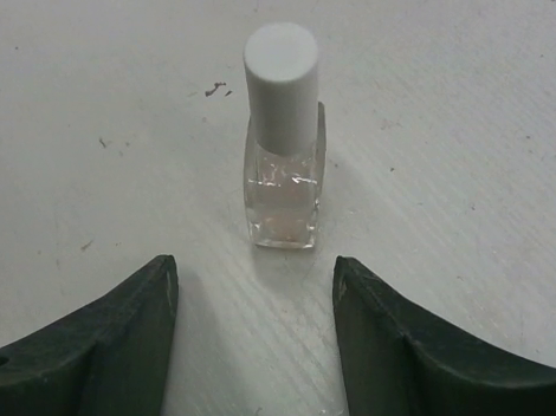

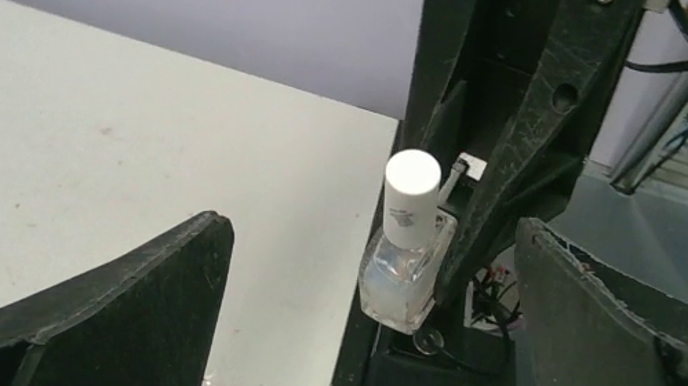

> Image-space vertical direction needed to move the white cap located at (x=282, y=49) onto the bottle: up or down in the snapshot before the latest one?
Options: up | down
down
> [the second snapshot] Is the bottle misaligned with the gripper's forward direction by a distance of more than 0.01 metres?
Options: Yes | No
Yes
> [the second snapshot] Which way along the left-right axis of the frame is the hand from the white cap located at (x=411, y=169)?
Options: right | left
left
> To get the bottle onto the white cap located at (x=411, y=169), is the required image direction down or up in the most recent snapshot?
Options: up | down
up
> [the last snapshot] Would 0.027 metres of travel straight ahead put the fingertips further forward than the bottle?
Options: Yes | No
Yes
